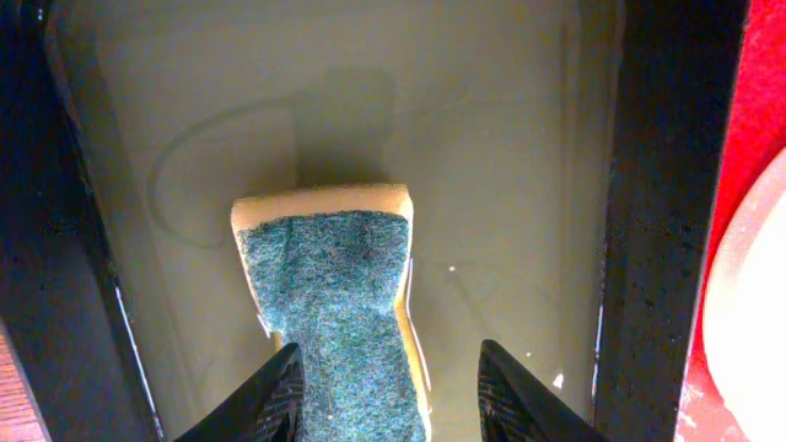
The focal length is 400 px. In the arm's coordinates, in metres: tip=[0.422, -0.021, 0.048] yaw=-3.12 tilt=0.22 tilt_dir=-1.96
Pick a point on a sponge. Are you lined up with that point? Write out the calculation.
Sponge: pixel (338, 295)
Spot straight below the gripper: (382, 309)
Gap right in the picture ≈ -0.014 m
Gap up in the picture ≈ 0.006 m
Picture right, in the arm's axes = (cos(yaw), sin(yaw)) = (cos(-3.12), sin(-3.12)) = (-1.000, -0.022)
Picture up, in the arm's axes = (-sin(yaw), cos(yaw)) = (0.022, -1.000)
Move = gap right × picture right + gap up × picture up = -0.014 × (-1.000, -0.022) + 0.006 × (0.022, -1.000) = (0.014, -0.006) m
New position = tip + move = (0.422, -0.021) + (0.014, -0.006) = (0.436, -0.027) m
Distance to move = √(0.014² + (-0.006)²) = 0.015 m
Lined up (within 0.02 m)? 0.015 < 0.02, so yes
